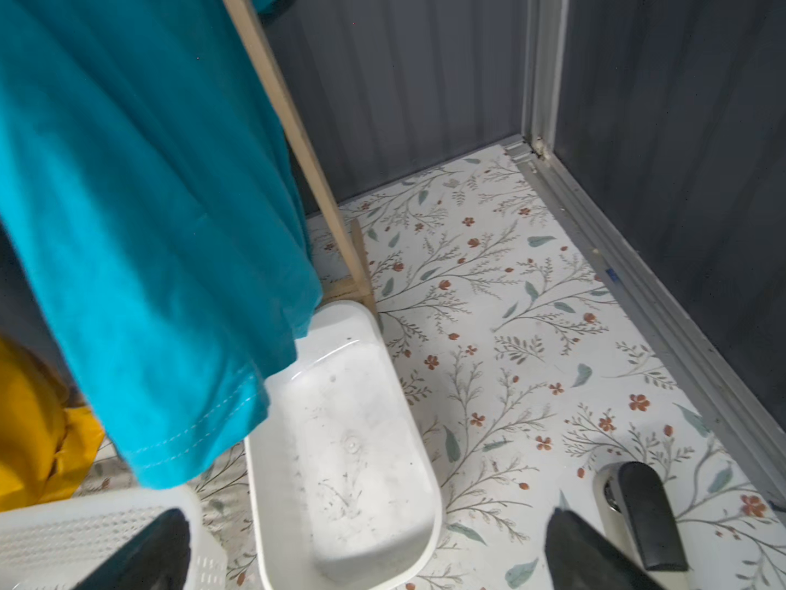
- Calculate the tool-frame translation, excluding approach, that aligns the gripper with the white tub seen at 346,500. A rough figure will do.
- left 1 inch; down 9 inches
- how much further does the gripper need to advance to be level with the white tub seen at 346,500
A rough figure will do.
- 7 inches
